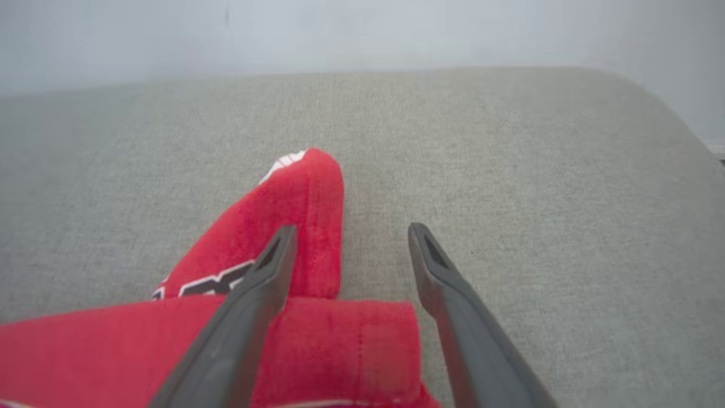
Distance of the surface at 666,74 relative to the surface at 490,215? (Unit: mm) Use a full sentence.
The straight-line distance between the surface at 490,215 and the surface at 666,74 is 519 mm.
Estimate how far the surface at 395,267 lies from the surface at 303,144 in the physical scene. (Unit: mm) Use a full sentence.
distance from the surface at 303,144 to the surface at 395,267 is roughly 110 mm
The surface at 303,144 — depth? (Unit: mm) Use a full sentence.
The camera is separated from the surface at 303,144 by 193 mm.
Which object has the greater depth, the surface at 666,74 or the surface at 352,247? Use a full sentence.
Between the surface at 352,247 and the surface at 666,74, the one that lies farther from the camera is the surface at 666,74.
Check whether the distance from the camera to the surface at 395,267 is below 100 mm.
No.
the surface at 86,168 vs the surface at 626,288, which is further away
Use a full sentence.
Of the surface at 86,168 and the surface at 626,288, the one farther from the camera is the surface at 86,168.
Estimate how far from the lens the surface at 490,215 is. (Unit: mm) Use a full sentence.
Relative to the camera, the surface at 490,215 sits at a depth of 161 mm.
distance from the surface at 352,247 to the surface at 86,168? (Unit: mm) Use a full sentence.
The surface at 352,247 and the surface at 86,168 are 197 mm apart.
